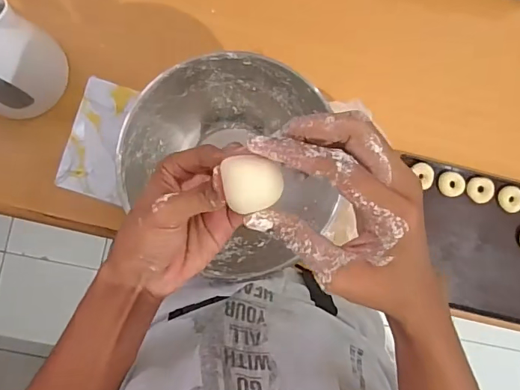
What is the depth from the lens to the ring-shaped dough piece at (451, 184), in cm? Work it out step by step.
Edges: (437, 184), (465, 184)
Physical span across the view ≈ 5.0 cm
Span in the image = 465 - 437 = 28 px
Focal length ≈ 450 px
Distance = focal length · physical span / span in the image = 450 · 5.0 / 28 = 80.4 cm
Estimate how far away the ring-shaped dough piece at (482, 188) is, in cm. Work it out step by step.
Edges: (465, 190), (495, 190)
Physical span across the view ≈ 5.2 cm
Span in the image = 495 - 465 = 30 px
Distance = focal length · physical span / span in the image = 450 · 5.2 / 30 = 78.0 cm
